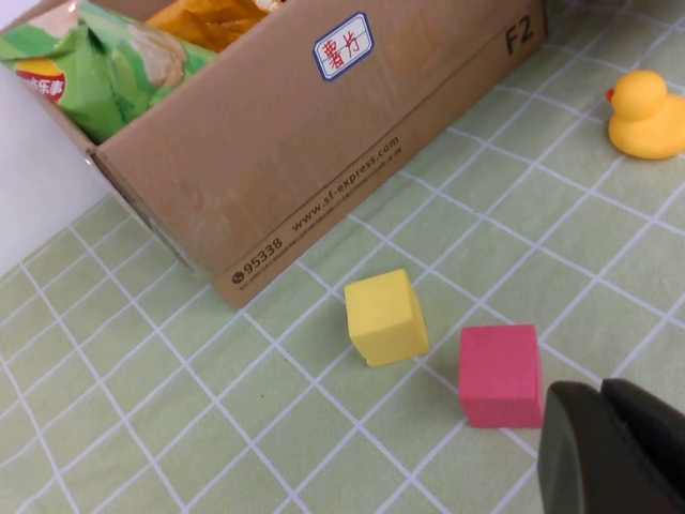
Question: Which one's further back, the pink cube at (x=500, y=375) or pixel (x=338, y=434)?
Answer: pixel (x=338, y=434)

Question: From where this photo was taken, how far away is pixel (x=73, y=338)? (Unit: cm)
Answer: 45.5 cm

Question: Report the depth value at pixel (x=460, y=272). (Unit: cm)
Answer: 38.1 cm

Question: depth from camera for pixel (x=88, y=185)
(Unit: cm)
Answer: 53.7 cm

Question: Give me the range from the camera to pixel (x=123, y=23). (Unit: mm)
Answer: 351 mm

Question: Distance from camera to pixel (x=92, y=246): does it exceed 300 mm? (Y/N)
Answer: Y

